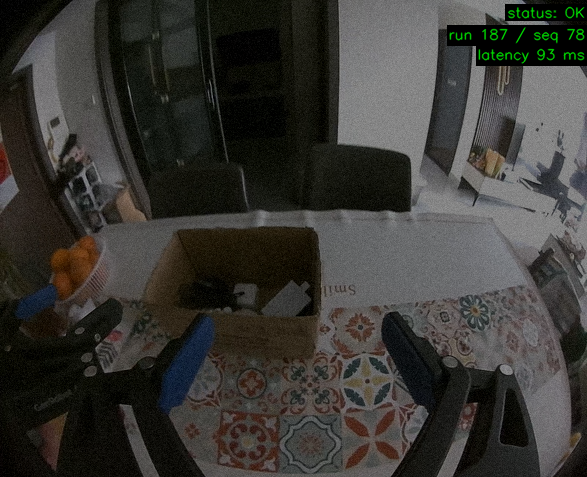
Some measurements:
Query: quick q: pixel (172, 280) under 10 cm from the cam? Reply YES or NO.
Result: NO
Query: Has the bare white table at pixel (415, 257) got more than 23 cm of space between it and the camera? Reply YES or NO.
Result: YES
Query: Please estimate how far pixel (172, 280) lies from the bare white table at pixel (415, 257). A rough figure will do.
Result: 51 cm
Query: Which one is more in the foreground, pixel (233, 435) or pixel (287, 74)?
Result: pixel (233, 435)
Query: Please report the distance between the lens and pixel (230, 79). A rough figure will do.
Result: 228 cm
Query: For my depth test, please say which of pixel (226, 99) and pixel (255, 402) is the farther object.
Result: pixel (226, 99)
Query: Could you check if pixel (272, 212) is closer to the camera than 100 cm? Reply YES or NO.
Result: YES
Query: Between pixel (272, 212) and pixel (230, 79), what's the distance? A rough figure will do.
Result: 288 cm
